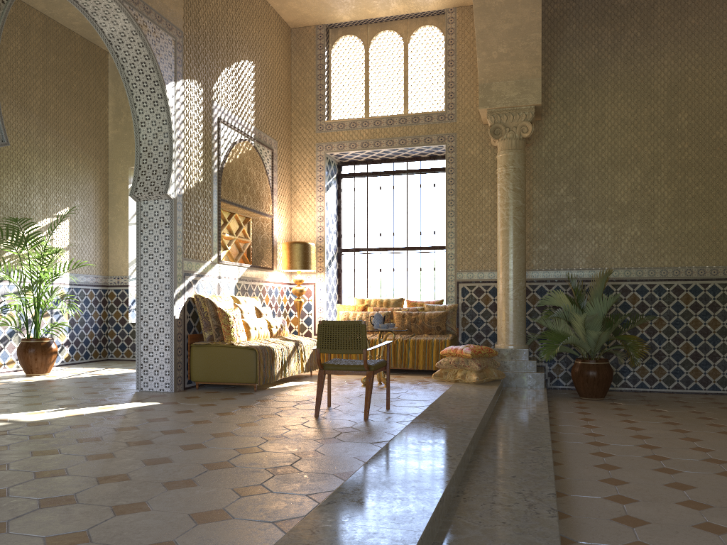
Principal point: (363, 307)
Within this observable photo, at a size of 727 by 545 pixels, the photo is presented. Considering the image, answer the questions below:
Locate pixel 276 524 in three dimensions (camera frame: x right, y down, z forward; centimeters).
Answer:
(-55, 136, 394)

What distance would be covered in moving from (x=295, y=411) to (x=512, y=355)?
5831mm

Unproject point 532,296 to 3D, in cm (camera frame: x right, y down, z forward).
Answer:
(361, -24, 1340)

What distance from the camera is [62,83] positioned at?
48.2 ft

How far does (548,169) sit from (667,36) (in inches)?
135

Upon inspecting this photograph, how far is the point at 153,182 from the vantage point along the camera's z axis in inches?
396

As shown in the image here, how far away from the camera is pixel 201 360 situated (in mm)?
10344

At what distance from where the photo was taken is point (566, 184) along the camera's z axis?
13.2 meters

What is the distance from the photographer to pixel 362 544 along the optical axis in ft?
11.9

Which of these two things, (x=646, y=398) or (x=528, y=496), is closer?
(x=528, y=496)

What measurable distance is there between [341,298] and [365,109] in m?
4.53

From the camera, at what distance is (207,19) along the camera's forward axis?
11.1 m

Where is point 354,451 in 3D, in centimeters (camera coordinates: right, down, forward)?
(-8, 136, 594)

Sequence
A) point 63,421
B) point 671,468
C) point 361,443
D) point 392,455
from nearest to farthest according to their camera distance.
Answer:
point 392,455 → point 361,443 → point 671,468 → point 63,421

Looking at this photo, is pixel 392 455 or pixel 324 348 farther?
pixel 324 348

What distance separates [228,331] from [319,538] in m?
7.02

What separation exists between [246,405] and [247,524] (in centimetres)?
490

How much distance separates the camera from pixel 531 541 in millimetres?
4150

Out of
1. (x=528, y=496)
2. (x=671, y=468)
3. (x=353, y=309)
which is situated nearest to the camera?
(x=528, y=496)

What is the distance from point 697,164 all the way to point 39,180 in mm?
13978

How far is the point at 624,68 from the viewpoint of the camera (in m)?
12.9

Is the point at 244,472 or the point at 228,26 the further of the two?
the point at 228,26

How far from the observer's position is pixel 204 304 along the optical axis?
1065cm
